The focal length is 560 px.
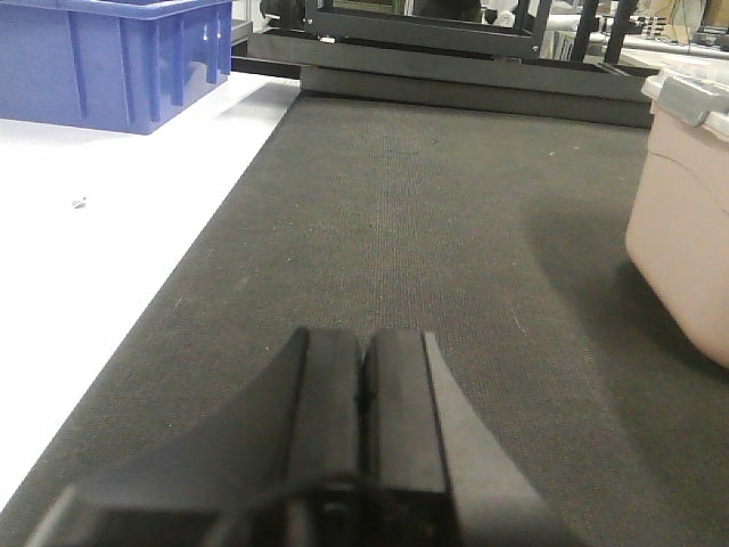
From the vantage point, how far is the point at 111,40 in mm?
689

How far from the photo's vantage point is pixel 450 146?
0.77 metres

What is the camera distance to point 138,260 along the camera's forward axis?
1.435 ft

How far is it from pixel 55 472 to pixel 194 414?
6.5 cm

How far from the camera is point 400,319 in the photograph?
0.38m

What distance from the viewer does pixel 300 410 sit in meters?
0.08

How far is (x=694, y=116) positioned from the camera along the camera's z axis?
1.174ft

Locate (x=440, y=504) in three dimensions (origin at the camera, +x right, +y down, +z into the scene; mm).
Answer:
(11, 31, 67)

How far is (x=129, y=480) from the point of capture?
0.207ft

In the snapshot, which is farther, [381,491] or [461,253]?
[461,253]

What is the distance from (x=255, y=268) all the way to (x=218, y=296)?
48 mm

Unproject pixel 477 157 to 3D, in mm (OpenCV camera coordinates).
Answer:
(166, -116, 730)

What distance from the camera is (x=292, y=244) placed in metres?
0.47

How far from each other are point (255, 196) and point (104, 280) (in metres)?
0.19

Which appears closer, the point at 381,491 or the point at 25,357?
the point at 381,491

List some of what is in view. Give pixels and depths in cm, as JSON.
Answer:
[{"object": "white strip", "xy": [103, 262], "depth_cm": 43.1}, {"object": "white bin", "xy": [684, 228], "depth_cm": 37.4}]

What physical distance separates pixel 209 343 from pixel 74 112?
0.53 m

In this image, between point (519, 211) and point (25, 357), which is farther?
point (519, 211)
